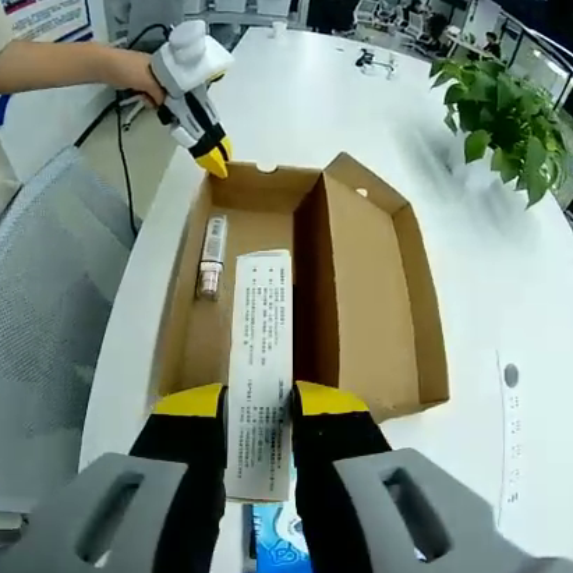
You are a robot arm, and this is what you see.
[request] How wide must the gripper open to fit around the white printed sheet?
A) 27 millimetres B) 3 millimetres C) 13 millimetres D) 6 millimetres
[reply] A
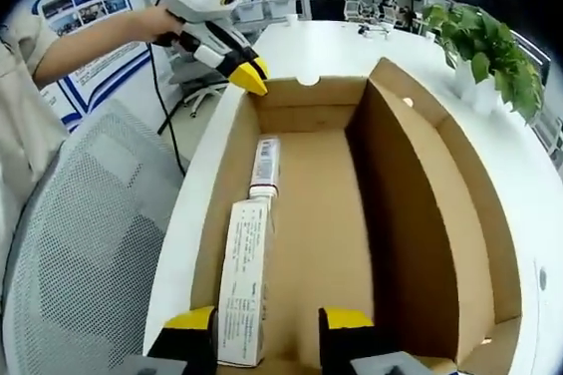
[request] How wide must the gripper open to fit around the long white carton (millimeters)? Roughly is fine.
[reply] 29 millimetres.
